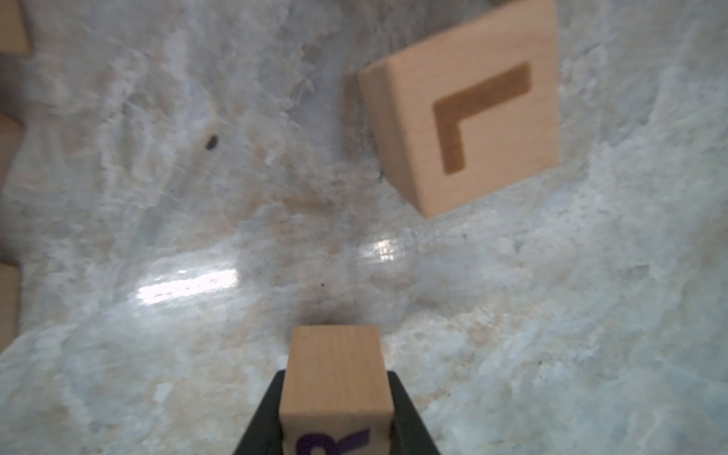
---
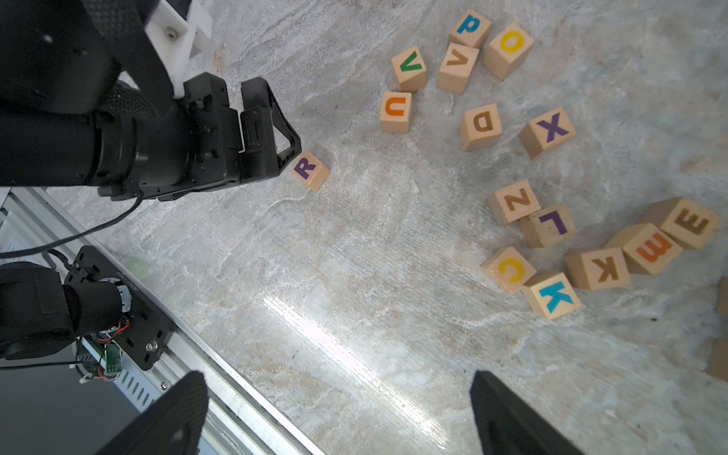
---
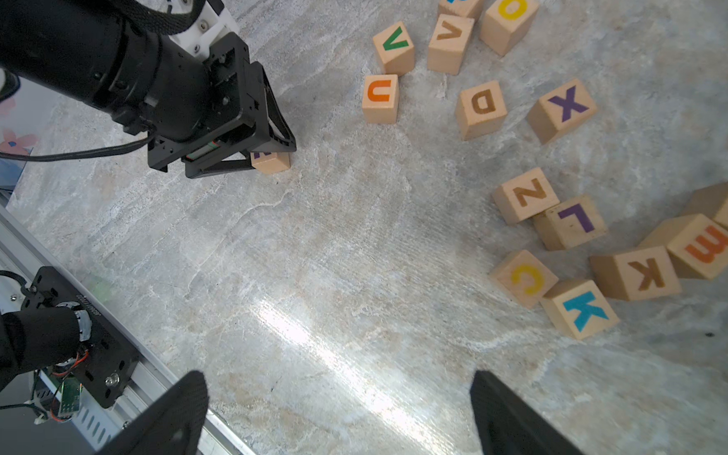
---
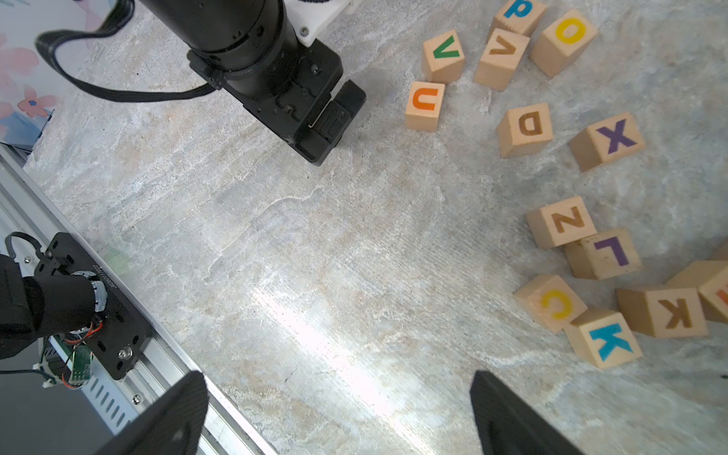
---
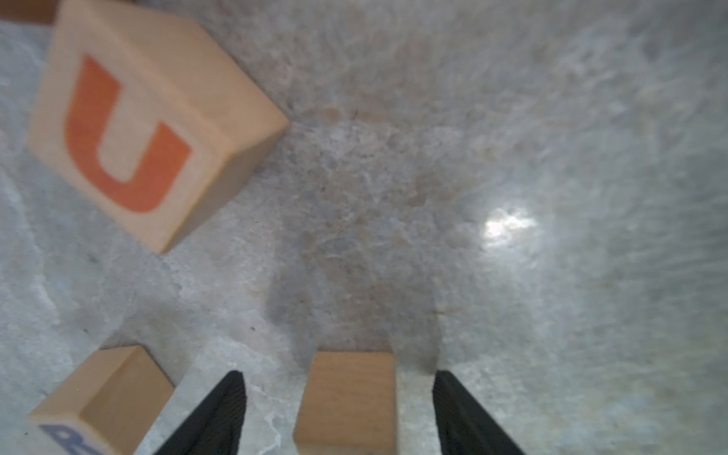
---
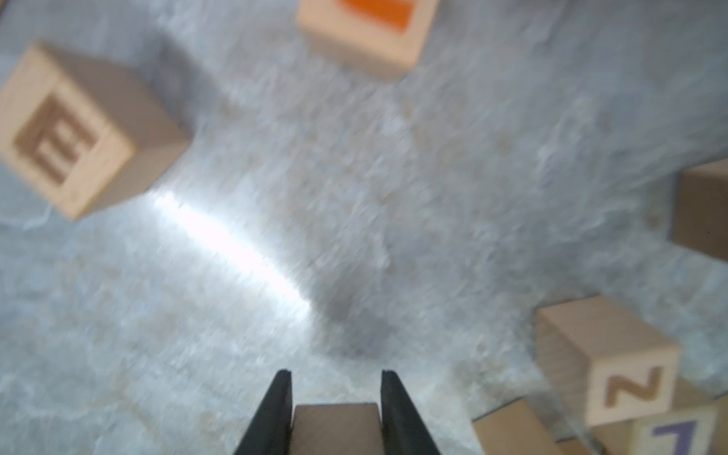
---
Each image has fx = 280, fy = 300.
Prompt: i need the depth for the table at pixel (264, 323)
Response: Approximately 4.7 in.

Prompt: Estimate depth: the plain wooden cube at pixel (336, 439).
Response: Approximately 3.3 in.

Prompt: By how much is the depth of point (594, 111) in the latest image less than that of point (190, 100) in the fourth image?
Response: 9.1 in.

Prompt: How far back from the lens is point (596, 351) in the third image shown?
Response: Approximately 8.9 in.

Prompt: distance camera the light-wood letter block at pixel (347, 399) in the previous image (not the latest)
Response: Approximately 3.4 in.

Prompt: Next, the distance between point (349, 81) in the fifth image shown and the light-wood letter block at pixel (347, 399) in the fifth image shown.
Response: Approximately 3.4 in.

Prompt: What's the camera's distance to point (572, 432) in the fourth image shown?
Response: Approximately 9.3 in.

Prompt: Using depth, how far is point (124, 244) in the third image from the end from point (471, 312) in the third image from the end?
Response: Approximately 16.1 in.

